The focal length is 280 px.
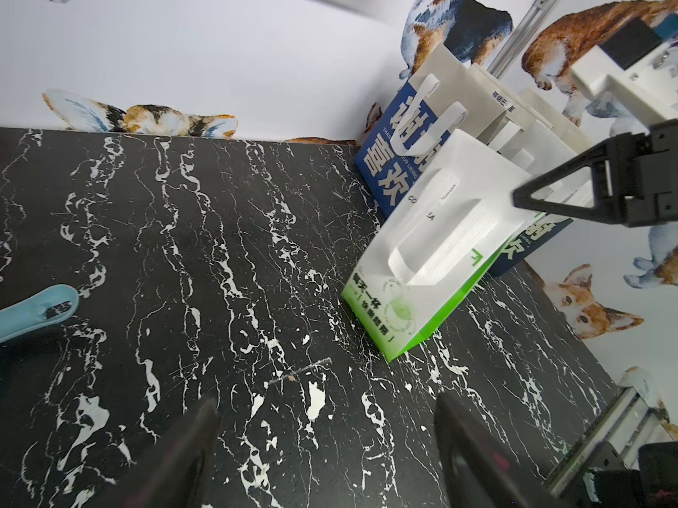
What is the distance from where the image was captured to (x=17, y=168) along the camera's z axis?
36.1 cm

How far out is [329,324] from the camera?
427 millimetres

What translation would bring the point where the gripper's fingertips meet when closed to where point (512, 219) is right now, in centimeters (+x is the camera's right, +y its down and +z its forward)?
(17.8, -8.2, 19.5)

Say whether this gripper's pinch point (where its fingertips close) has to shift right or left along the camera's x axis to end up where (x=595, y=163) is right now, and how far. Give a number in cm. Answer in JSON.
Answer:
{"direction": "right", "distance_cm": 21.5}

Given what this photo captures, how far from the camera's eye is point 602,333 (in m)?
0.681

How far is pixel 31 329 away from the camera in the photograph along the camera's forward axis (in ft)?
0.858

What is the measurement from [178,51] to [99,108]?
0.157 metres

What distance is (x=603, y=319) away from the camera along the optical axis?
26.66 inches

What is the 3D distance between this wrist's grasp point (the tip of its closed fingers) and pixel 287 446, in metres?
0.283

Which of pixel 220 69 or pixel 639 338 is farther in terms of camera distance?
pixel 639 338

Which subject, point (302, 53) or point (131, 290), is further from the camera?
point (302, 53)

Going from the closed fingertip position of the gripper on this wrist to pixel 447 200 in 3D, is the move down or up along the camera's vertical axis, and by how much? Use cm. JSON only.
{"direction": "up", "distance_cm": 10.3}

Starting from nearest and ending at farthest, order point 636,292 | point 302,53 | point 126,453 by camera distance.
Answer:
point 126,453 < point 302,53 < point 636,292

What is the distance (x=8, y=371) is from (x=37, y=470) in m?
0.093

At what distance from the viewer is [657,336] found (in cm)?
61.0

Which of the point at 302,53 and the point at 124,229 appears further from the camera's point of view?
the point at 302,53

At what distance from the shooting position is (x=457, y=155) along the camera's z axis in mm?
297

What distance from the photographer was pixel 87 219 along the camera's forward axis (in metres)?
0.364

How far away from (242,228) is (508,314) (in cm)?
55.9

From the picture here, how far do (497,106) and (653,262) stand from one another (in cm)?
48.3

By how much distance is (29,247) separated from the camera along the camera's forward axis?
1.054 ft

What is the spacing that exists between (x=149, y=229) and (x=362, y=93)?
511 millimetres

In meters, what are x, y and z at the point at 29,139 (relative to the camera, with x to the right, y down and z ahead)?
(-0.445, -0.154, 0.388)

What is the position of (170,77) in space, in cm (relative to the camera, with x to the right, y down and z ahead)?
(-27.8, -27.3, 45.3)

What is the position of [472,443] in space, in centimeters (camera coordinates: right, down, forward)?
(3.5, 4.7, 7.7)

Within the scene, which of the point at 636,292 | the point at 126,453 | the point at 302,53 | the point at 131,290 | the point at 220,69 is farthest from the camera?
the point at 636,292

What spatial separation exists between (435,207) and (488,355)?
1.142ft
